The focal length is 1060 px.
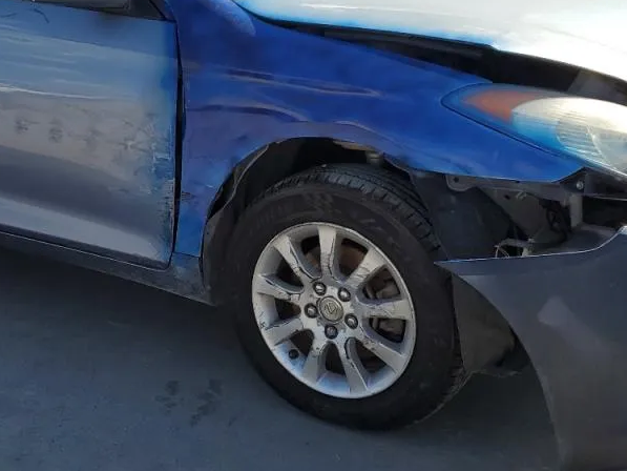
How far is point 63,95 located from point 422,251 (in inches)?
48.5

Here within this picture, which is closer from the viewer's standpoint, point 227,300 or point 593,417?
point 593,417

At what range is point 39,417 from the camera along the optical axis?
317 centimetres

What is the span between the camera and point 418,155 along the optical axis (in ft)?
9.03

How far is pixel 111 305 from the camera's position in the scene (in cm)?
393

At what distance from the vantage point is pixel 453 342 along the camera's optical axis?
2.86 m

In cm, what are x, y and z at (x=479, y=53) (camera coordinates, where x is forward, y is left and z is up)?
(279, -43, 47)

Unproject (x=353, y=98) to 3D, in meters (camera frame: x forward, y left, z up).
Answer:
(2.84, -0.11, 0.37)

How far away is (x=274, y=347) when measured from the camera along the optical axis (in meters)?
3.16

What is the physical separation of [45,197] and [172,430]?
0.87 m

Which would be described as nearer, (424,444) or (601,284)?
(601,284)

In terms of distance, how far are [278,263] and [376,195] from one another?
0.41 m

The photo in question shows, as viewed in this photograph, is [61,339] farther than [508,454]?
Yes

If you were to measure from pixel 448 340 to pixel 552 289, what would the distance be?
0.35 m

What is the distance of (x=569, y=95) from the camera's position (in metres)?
2.76

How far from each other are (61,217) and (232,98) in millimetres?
784

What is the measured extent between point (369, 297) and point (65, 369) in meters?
1.10

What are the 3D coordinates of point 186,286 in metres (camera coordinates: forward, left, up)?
(3.26, 0.39, -0.16)

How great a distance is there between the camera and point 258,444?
308 centimetres

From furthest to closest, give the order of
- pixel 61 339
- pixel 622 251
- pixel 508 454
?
pixel 61 339 > pixel 508 454 > pixel 622 251

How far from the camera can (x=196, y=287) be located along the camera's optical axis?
10.7ft

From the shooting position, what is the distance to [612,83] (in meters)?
2.79

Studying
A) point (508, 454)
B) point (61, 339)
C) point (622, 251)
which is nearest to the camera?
point (622, 251)
